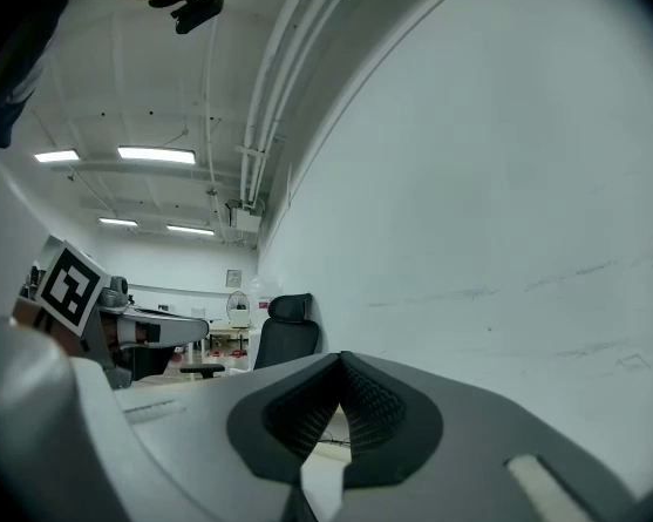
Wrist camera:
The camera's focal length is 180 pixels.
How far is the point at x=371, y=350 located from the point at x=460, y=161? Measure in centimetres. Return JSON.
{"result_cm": 54.4}

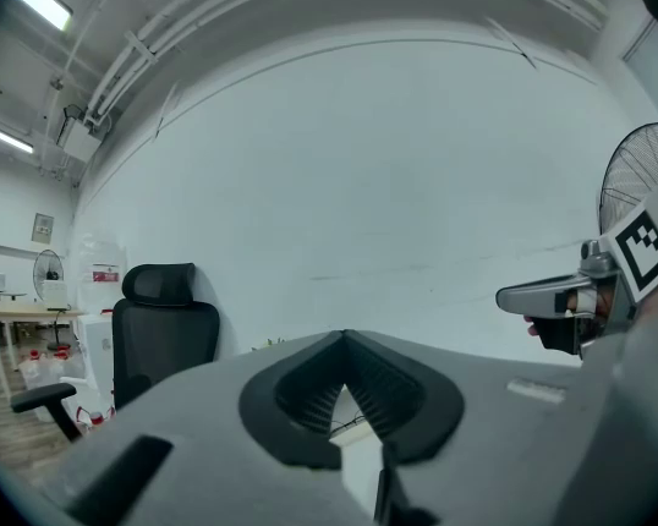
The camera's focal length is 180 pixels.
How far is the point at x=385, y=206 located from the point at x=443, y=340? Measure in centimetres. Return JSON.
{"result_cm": 40.6}

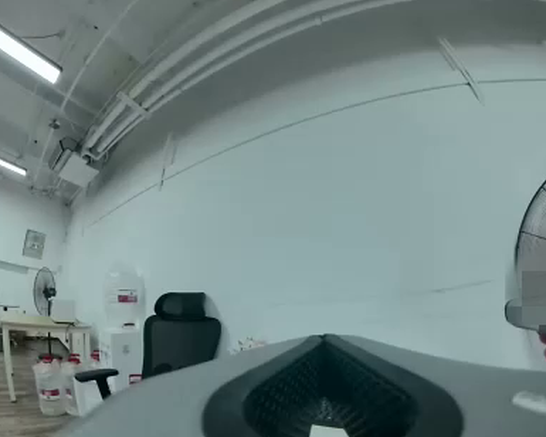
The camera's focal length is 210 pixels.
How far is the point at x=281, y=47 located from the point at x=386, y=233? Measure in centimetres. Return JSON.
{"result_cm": 195.3}

